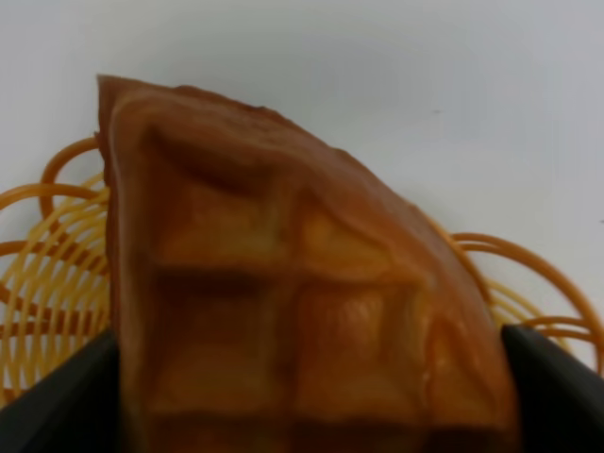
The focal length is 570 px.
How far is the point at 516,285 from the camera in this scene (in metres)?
0.18

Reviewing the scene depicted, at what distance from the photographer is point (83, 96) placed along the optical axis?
21.4cm

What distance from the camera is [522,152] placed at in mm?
187

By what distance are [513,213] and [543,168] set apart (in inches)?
0.72

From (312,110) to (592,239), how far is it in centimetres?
9.9

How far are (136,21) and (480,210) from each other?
0.15 m

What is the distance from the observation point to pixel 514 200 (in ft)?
0.60

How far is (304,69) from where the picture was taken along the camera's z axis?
0.673 feet

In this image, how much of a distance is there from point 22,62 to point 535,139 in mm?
191

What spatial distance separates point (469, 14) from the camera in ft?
0.66

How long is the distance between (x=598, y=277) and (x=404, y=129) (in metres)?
0.08

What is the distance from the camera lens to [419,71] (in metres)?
0.20

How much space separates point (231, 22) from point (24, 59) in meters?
0.08

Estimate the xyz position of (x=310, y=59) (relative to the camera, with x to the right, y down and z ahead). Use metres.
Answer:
(0.004, -0.061, 0.206)

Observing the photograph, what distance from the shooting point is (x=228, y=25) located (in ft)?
0.70

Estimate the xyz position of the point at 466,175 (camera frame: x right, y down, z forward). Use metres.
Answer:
(0.055, -0.018, 0.187)

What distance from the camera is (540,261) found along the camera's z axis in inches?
6.97

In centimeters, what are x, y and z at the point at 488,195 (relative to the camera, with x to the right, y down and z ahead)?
(6.1, -1.1, 18.4)
